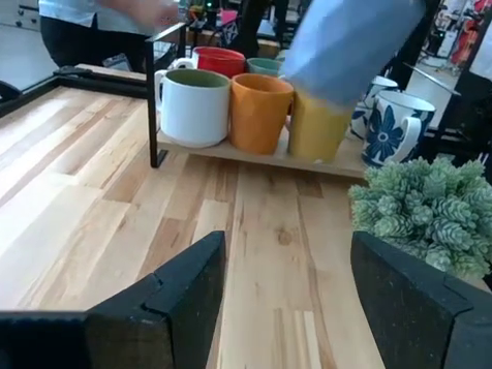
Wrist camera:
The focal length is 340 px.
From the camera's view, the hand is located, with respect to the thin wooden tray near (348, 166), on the left.
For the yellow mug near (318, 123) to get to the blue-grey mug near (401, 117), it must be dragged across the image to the right.
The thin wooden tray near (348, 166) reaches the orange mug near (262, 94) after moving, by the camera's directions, 0.13 metres left, 0.09 metres up and 0.07 metres back.
